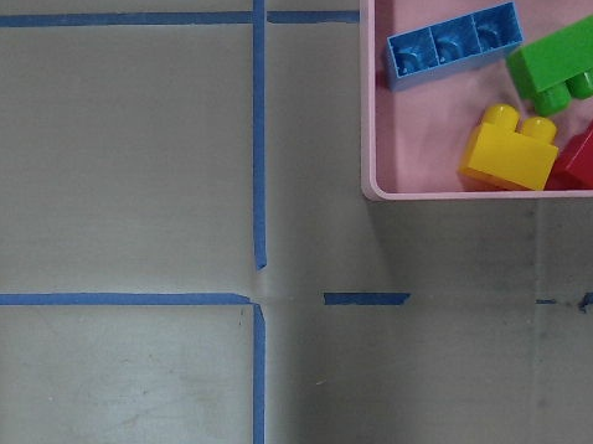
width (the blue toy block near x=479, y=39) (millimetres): 39
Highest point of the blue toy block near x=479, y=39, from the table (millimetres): 49
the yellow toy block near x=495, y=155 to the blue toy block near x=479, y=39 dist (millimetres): 97
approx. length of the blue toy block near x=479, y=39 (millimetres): 106
